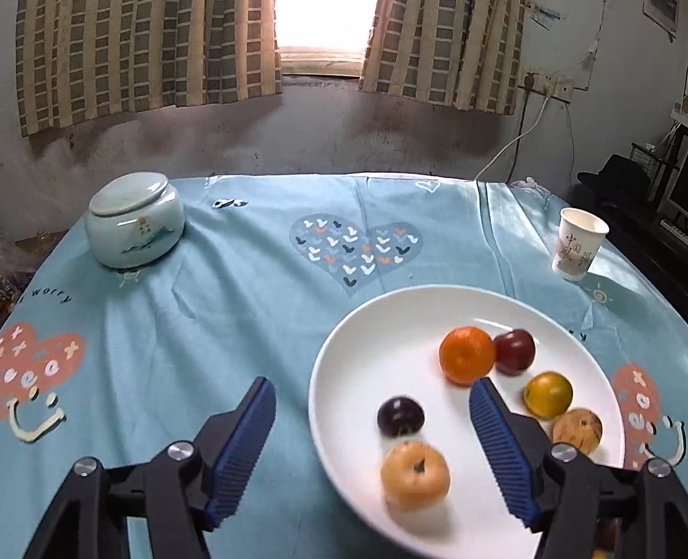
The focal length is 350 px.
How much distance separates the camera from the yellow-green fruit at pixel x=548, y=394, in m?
0.232 meters
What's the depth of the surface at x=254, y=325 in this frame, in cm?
31.7 centimeters
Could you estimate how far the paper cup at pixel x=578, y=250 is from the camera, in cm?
38.2 centimeters
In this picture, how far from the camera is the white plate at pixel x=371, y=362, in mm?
284 millimeters
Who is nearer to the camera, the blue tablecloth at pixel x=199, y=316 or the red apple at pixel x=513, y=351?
the red apple
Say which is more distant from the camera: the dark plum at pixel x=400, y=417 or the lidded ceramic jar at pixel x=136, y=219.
the lidded ceramic jar
